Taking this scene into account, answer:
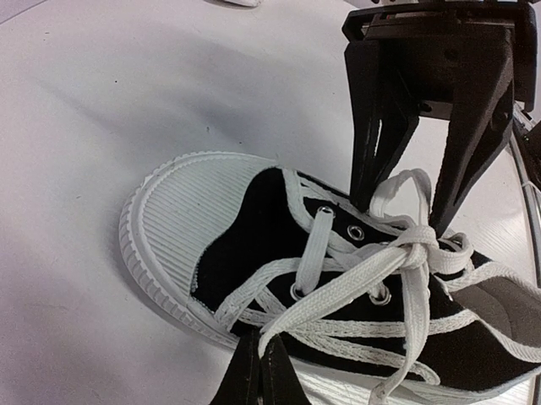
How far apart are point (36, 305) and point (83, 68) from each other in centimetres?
18.8

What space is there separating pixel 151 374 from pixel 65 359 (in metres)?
0.043

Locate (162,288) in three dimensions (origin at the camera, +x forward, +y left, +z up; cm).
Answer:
(10.1, 3.8, -3.5)

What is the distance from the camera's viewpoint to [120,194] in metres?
0.150

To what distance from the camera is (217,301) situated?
9.7 centimetres

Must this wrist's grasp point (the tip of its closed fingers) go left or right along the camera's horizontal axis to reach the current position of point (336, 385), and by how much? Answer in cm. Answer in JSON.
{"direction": "right", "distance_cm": 3.7}

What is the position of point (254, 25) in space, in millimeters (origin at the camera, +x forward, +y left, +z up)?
(295, 10, 200)

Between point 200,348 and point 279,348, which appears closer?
point 279,348

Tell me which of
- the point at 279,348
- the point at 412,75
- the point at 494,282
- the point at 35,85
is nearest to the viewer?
the point at 279,348

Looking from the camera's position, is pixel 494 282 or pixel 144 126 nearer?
pixel 494 282

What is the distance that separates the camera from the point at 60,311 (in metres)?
0.109

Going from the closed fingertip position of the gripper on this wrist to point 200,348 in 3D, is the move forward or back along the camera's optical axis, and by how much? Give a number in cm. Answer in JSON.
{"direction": "forward", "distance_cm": 2.7}

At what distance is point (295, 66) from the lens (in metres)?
0.266

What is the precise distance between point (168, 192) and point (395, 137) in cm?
11.9

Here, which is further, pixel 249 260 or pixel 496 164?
pixel 496 164

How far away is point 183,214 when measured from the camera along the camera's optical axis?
0.112 metres

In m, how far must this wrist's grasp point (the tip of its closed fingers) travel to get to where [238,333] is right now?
0.010

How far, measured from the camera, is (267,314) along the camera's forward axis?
0.308 feet

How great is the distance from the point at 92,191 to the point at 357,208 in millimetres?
143

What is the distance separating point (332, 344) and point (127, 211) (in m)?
0.094

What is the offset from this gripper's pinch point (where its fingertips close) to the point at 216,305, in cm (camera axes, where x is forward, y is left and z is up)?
(0.4, 1.7, 1.3)

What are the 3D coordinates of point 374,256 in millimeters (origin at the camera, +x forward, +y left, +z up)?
(88, -36, -20)

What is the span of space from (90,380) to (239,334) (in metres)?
0.079

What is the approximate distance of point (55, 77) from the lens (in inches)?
7.16

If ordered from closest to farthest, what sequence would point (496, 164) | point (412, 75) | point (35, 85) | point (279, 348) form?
1. point (279, 348)
2. point (412, 75)
3. point (35, 85)
4. point (496, 164)

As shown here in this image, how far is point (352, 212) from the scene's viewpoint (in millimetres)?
130

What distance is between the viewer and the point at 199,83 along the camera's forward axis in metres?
0.215
